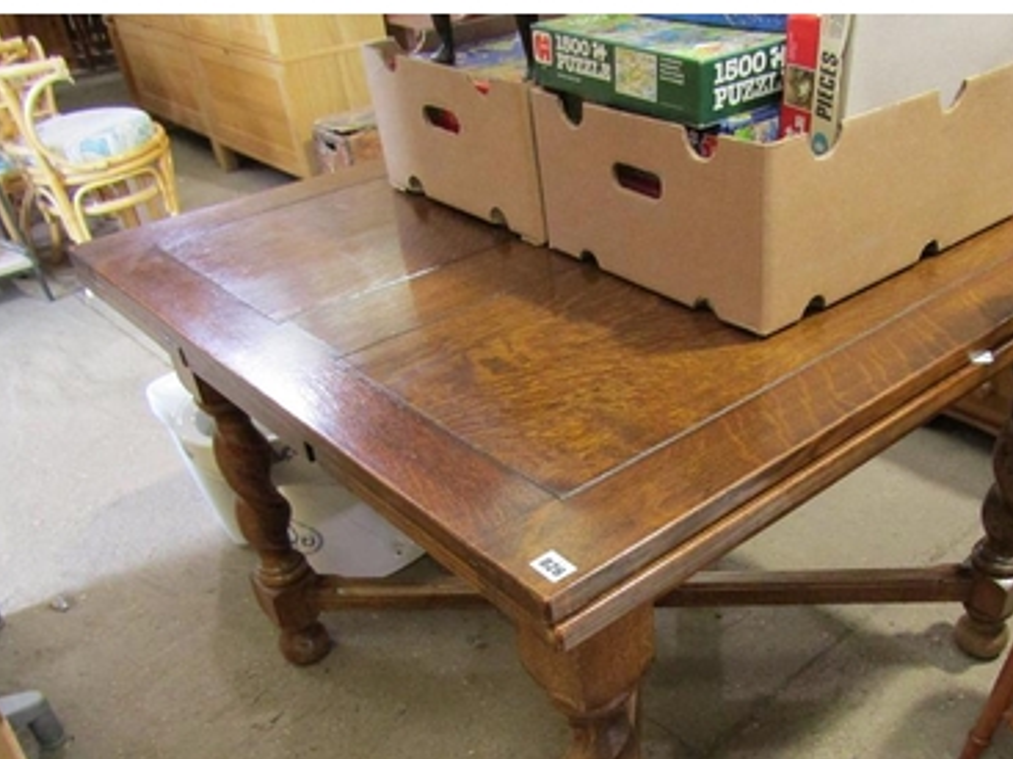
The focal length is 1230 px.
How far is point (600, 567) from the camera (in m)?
1.203
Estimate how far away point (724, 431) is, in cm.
134.8
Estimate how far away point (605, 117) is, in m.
1.499
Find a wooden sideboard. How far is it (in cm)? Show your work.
Location: (247, 78)
Endpoints: (122, 67), (368, 89)
Size in the image = sqrt((368 - 122)^2 + (89 - 67)^2) = 247 px
True size ≈ 92.7 cm
Distance from the camera = focal length * true size / size in the image = 1230 * 92.7 / 247 = 461.6 cm
